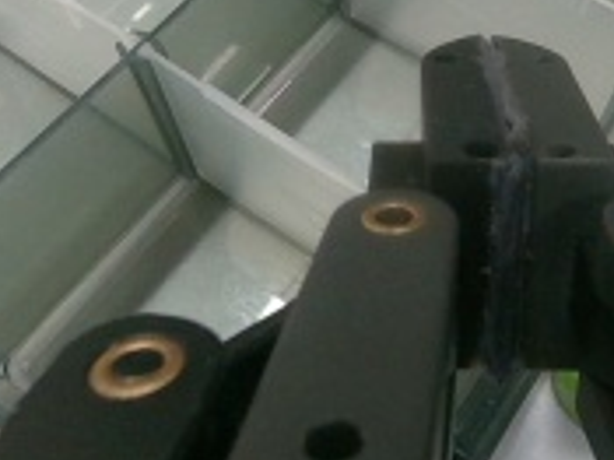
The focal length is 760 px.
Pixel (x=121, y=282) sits 14.5 cm from the camera.
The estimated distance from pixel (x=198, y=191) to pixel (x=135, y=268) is 1.8 cm.
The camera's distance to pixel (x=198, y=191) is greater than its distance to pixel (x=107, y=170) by 2.2 cm.
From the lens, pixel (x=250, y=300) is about 14.2 cm away.
